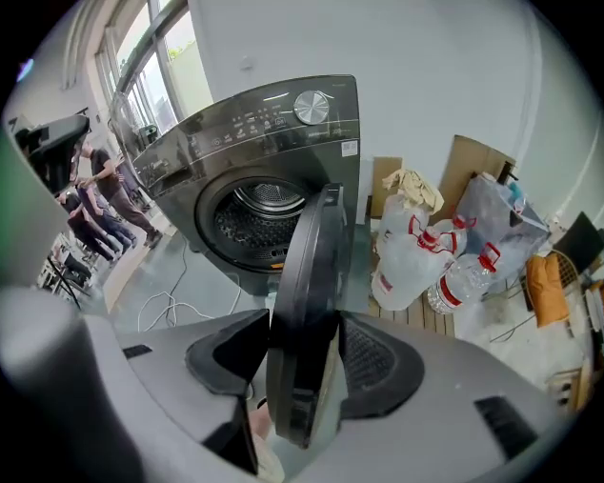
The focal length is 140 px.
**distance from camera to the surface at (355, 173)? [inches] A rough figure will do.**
13

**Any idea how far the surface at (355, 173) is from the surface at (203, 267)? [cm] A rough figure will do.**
126

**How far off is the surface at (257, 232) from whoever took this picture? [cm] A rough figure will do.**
60

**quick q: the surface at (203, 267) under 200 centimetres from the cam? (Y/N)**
Y

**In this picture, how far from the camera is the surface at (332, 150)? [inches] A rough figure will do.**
11

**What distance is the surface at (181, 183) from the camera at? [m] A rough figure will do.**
0.29

